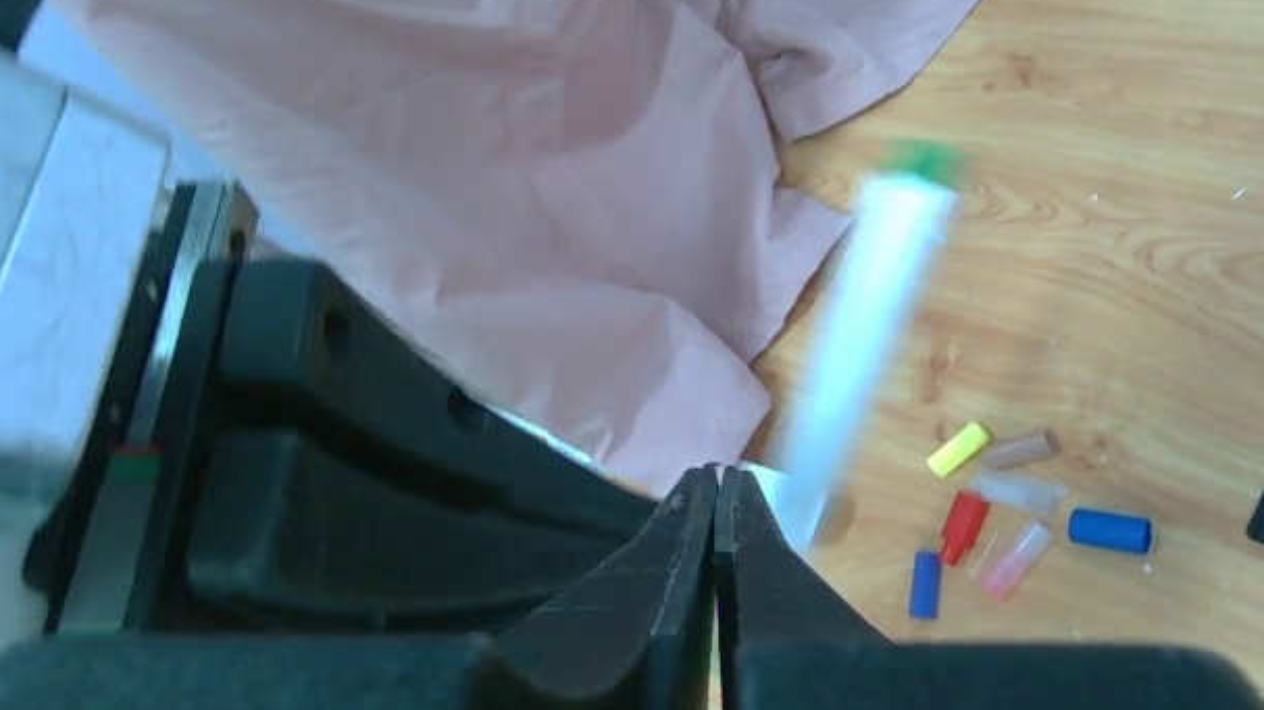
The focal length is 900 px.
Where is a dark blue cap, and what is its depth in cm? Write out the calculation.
Location: (1098, 529)
Endpoints: (1068, 524), (1152, 538)
Apparent size = sqrt((1152 - 1068)**2 + (538 - 524)**2) = 85 px
Real size ~ 3.3 cm
Distance = focal length * real size / apparent size = 900 * 3.3 / 85 = 34.9 cm
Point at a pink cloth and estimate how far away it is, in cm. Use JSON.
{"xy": [490, 71], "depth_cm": 45.4}
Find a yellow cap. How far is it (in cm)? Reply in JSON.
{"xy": [969, 442], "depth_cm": 42.6}
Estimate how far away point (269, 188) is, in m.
0.37
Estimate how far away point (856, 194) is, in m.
0.53
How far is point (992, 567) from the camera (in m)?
0.41
